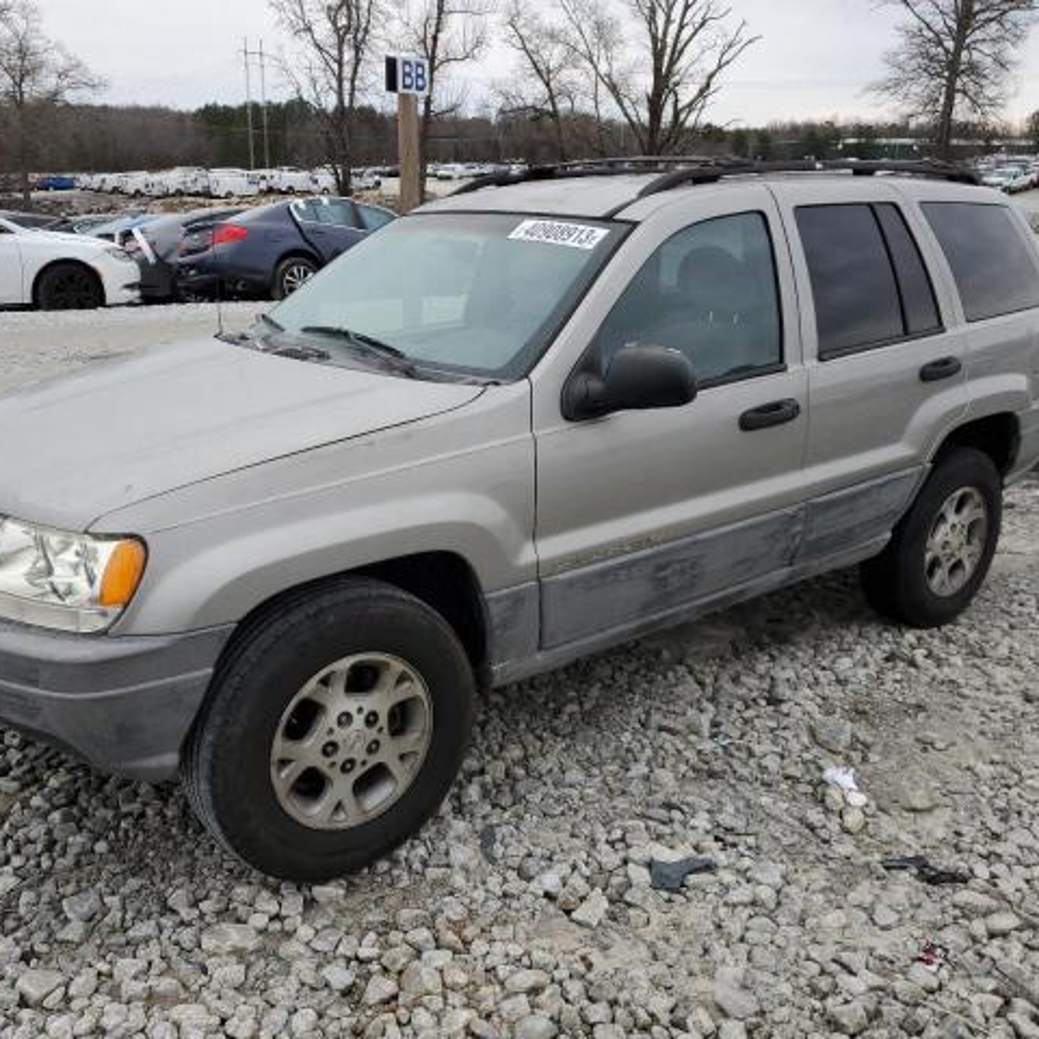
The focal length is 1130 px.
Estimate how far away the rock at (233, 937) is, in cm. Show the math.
Edges: (200, 939), (259, 939)
Actual size ≈ 15.0 cm
Size in pixels = 259 - 200 = 59 px
Depth = focal length × actual size / size in pixels = 1130 × 15.0 / 59 = 287.3 cm
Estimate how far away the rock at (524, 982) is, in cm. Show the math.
Edges: (505, 981), (549, 981)
Actual size ≈ 10.7 cm
Size in pixels = 549 - 505 = 44 px
Depth = focal length × actual size / size in pixels = 1130 × 10.7 / 44 = 274.8 cm
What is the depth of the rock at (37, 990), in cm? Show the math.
Edges: (15, 984), (63, 984)
Actual size ≈ 11.4 cm
Size in pixels = 63 - 15 = 48 px
Depth = focal length × actual size / size in pixels = 1130 × 11.4 / 48 = 268.4 cm
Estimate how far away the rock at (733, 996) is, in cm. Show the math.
Edges: (736, 966), (736, 1019)
Actual size ≈ 12.7 cm
Size in pixels = 1019 - 966 = 53 px
Depth = focal length × actual size / size in pixels = 1130 × 12.7 / 53 = 270.8 cm
